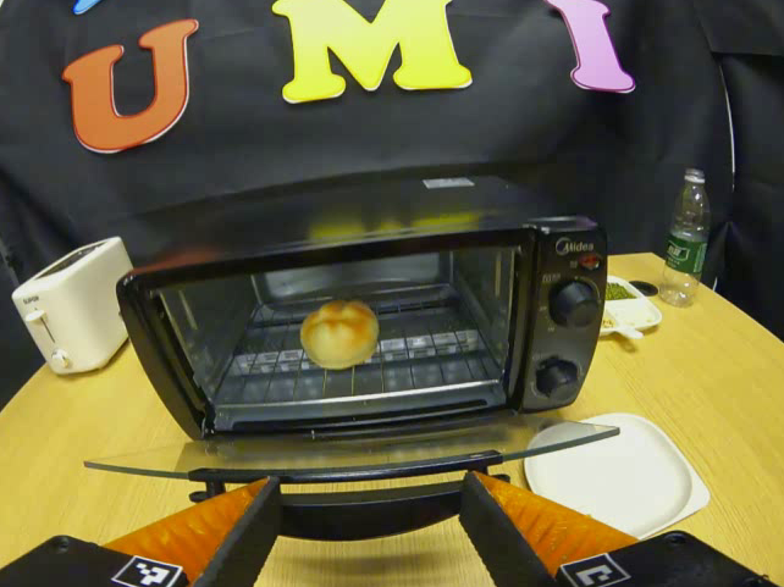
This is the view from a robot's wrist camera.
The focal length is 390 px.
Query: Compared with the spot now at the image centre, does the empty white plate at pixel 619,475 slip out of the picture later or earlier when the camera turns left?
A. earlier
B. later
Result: A.
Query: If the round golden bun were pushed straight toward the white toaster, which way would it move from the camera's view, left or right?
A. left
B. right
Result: A.
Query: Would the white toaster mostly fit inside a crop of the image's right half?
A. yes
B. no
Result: B.
